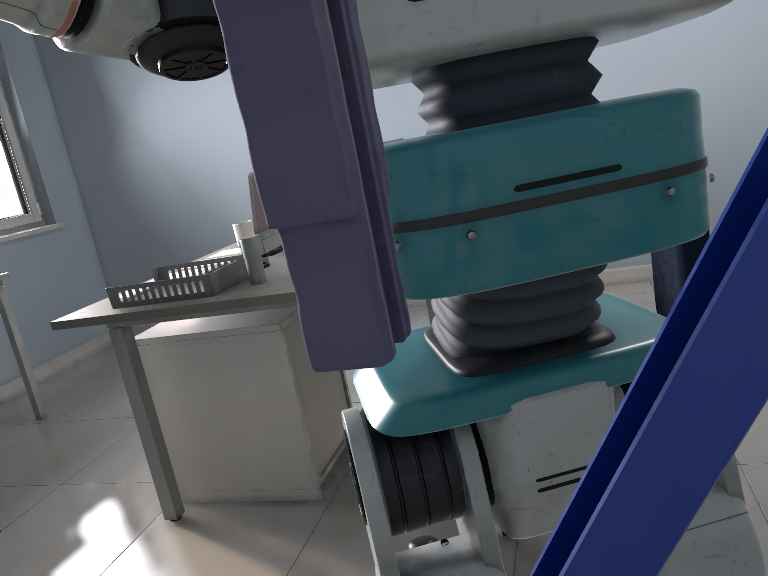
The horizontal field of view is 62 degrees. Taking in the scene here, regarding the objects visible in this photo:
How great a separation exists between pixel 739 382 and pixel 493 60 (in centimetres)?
39.0

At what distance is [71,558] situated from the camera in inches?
79.42

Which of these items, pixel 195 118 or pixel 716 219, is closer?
pixel 716 219

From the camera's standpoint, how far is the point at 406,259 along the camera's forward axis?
0.474 m

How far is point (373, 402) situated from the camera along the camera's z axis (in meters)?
0.613

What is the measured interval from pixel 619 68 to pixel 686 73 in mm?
337

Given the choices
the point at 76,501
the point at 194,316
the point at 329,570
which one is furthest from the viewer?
the point at 76,501

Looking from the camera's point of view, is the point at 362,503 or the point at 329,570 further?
the point at 329,570

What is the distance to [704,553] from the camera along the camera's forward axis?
2.062 feet

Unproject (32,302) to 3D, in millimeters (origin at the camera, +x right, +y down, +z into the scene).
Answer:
(-2220, 92, 4073)

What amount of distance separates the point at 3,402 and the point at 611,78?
391.2 cm

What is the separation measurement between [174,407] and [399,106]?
2.379 metres

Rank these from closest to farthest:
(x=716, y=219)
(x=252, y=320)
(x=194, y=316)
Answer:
(x=194, y=316) < (x=252, y=320) < (x=716, y=219)

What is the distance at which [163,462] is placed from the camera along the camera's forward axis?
2.069m

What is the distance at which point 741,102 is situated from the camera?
3.363m

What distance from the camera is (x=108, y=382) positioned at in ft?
12.427

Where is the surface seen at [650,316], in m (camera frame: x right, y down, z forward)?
(0.268, 0.029, 0.648)

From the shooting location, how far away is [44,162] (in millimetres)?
4297

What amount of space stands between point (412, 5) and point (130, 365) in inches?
71.18

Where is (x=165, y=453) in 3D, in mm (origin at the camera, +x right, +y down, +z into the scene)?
(-706, 535, 2083)

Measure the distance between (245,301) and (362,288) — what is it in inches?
59.78

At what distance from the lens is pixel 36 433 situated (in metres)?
3.175

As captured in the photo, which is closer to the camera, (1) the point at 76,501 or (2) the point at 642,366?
(2) the point at 642,366
